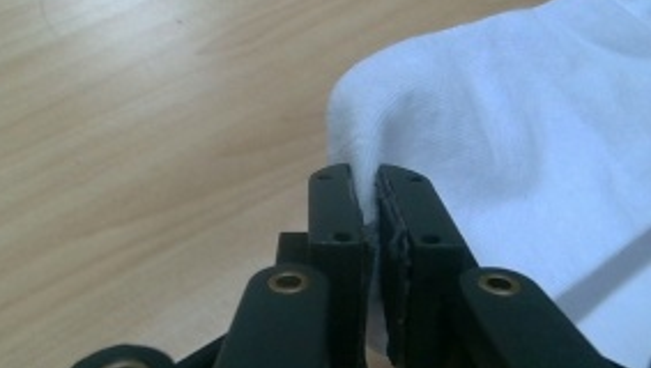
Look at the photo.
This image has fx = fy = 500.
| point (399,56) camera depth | 147 millimeters |
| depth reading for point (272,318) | 69 millimeters |
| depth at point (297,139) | 208 millimeters |
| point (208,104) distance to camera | 217 millimeters |
